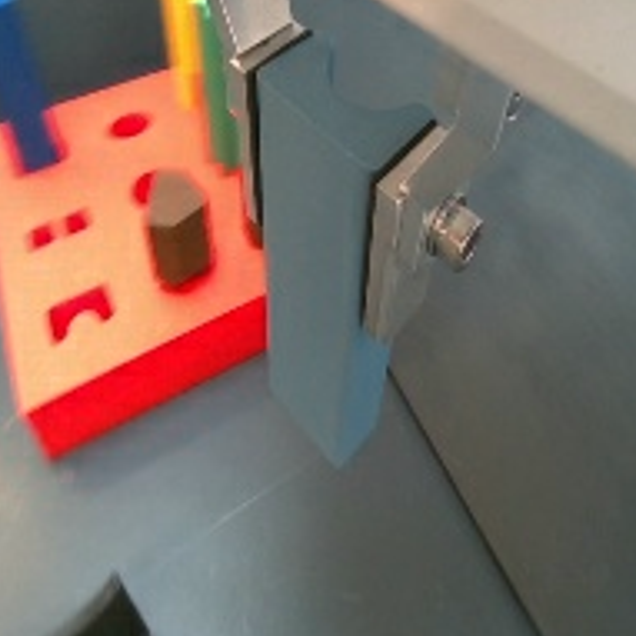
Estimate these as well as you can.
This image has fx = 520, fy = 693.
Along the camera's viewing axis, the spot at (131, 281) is 364 millimeters out.
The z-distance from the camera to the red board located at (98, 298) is 363 millimeters.
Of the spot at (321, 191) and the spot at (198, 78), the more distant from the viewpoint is the spot at (198, 78).
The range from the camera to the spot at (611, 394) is 300 millimeters.
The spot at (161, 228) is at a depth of 324 millimeters.
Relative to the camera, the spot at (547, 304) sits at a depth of 328 millimeters.
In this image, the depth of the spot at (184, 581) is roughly 318 millimeters.
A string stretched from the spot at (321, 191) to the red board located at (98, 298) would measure 284 millimeters.
